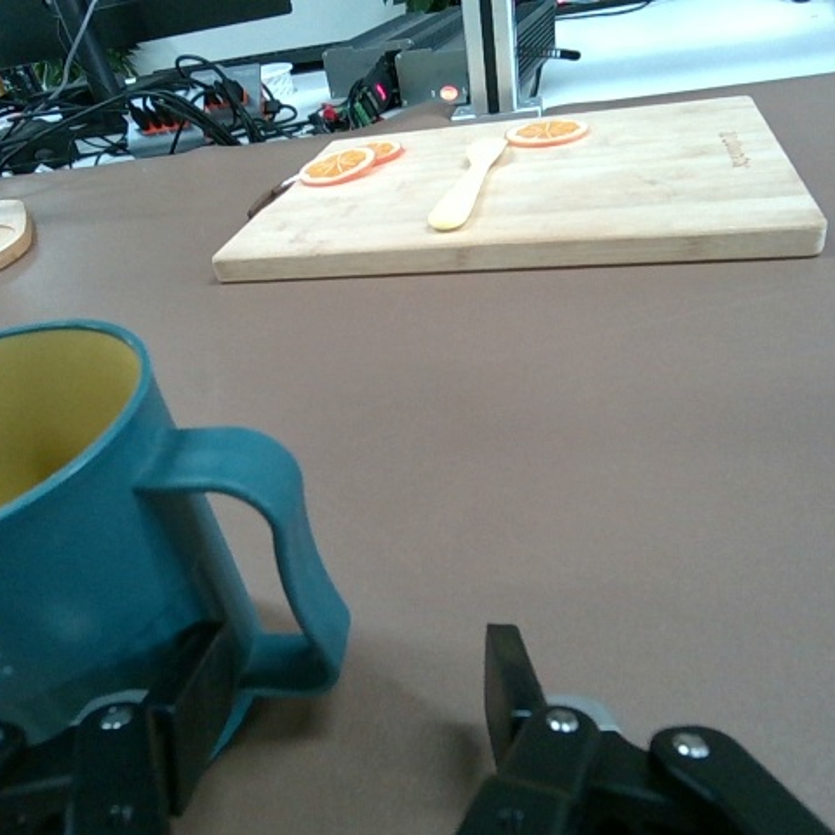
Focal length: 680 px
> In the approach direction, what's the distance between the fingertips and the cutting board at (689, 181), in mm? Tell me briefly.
234 mm forward.
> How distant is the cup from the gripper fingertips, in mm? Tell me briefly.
roughly 83 mm
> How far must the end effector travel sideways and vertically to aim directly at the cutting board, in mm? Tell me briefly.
Correction is 175 mm right and 181 mm up.
